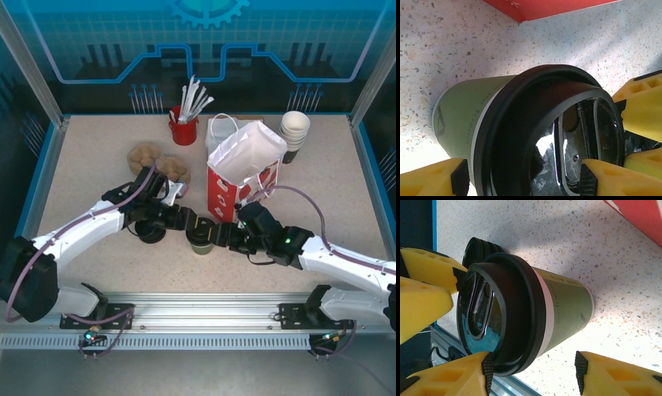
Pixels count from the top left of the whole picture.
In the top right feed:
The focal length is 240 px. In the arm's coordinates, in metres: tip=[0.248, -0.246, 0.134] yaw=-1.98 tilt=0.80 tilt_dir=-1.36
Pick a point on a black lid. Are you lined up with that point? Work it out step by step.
Black lid: at (508, 139)
Going straight down, the gripper lands at: (522, 170)
Gap right in the picture ≈ -0.002 m
Gap up in the picture ≈ 0.011 m
Picture right, in the arm's axes = (cos(yaw), sin(yaw)) = (cos(-1.98), sin(-1.98)) = (-0.398, -0.917)
Picture up, in the arm's axes = (-sin(yaw), cos(yaw)) = (0.917, -0.398)
Move = gap right * picture right + gap up * picture up = -0.002 * (-0.398, -0.917) + 0.011 * (0.917, -0.398) = (0.011, -0.003) m
New position = tip + move = (0.248, -0.246) + (0.011, -0.003) = (0.259, -0.249) m
Distance to move = sqrt(0.011^2 + (-0.003)^2) = 0.011 m
Lined up (within 0.02 m)? 0.011 < 0.02, so yes
